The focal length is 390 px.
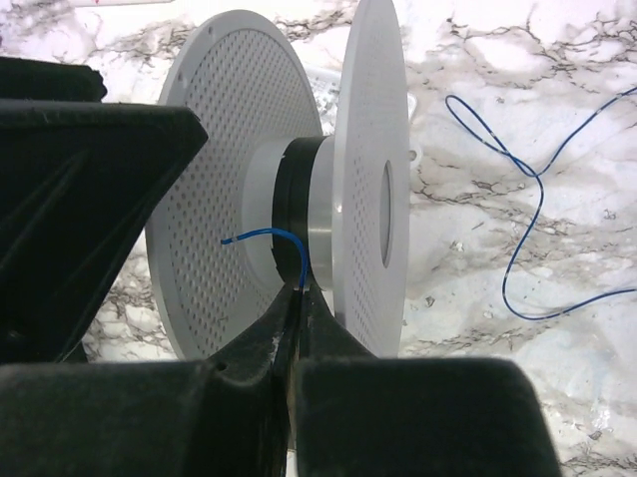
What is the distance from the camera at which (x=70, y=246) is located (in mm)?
98

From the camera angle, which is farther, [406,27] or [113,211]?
[406,27]

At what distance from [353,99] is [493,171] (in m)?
0.197

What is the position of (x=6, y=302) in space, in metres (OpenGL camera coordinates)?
(-0.072, -0.015, -0.090)

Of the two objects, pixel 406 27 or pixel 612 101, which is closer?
pixel 612 101

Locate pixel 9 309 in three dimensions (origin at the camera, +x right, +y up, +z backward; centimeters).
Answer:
(-7.2, -1.7, -9.1)

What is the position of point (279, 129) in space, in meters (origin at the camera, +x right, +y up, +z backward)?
(-0.020, 0.055, -0.197)

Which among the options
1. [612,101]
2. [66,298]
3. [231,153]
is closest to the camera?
[66,298]

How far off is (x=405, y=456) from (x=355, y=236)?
96 millimetres

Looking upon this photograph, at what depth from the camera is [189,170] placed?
0.469ft

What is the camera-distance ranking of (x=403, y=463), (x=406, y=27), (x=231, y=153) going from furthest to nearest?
(x=406, y=27)
(x=231, y=153)
(x=403, y=463)

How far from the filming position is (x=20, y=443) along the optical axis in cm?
2.9

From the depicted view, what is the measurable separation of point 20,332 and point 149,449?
8.6 cm

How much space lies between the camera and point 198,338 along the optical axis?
0.153m

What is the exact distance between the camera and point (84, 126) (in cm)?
9.2

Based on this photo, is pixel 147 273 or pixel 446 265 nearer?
pixel 446 265

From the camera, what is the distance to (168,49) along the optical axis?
36.2 centimetres

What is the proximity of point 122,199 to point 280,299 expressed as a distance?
0.174ft

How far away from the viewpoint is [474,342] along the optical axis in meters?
0.282

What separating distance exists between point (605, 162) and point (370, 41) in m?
0.213

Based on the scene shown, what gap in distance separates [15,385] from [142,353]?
384 millimetres

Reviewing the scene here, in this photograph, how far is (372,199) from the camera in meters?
0.139

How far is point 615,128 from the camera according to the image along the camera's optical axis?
254 millimetres
